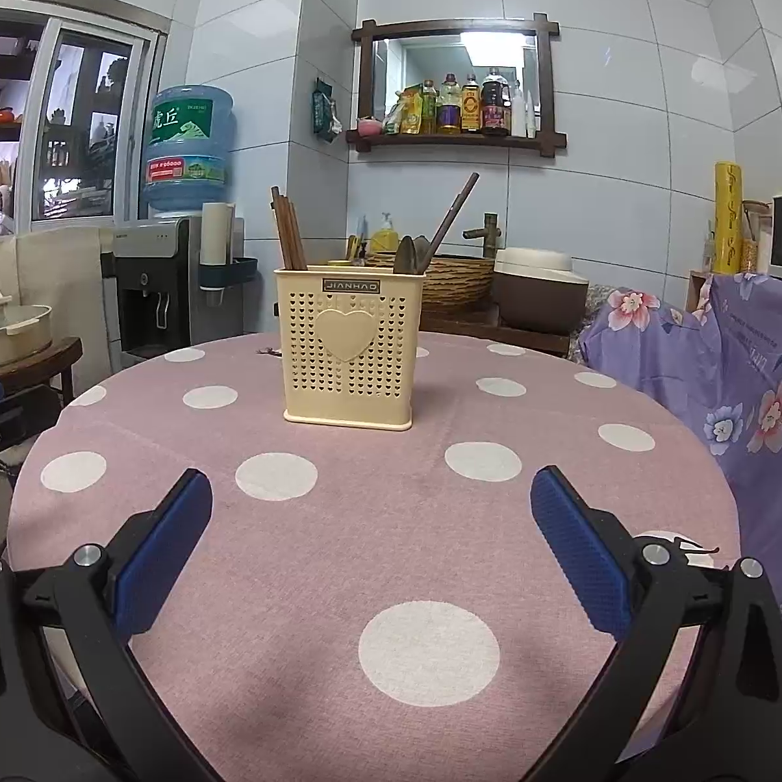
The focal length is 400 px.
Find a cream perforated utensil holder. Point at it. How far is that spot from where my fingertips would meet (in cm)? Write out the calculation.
Where the fingertips would meet: pixel (374, 467), depth ≈ 12.9 cm
Cream perforated utensil holder: pixel (350, 323), depth ≈ 36.9 cm
Ahead = object depth − fingertip depth = 36.9 − 12.9 = 24.0 cm
Right of the fingertips ≈ -2.0 cm
Down from the fingertips ≈ -6.8 cm
Distance = √(ahead² + right² + down²) = √(24.0² + (-2.0)² + (-6.8)²) = 25.0 cm
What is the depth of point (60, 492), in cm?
24.2
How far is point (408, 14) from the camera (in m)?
1.130
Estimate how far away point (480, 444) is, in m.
0.372
